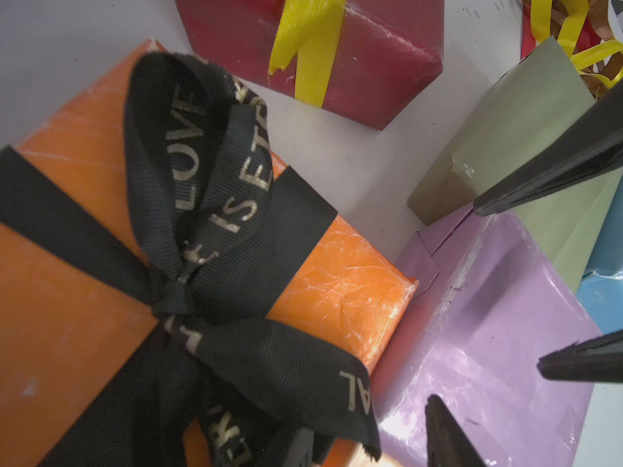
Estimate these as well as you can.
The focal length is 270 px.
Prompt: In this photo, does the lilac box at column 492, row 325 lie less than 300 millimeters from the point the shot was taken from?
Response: yes

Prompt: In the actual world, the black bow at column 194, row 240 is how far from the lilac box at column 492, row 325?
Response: 148 millimeters

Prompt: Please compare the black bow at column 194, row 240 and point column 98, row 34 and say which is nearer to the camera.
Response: the black bow at column 194, row 240

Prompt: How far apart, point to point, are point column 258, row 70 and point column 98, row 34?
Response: 90 millimeters

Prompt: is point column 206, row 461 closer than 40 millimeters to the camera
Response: no

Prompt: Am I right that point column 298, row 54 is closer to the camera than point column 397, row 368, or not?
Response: no

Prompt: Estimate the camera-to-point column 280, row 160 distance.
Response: 113 millimeters

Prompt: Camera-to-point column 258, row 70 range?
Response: 176 millimeters

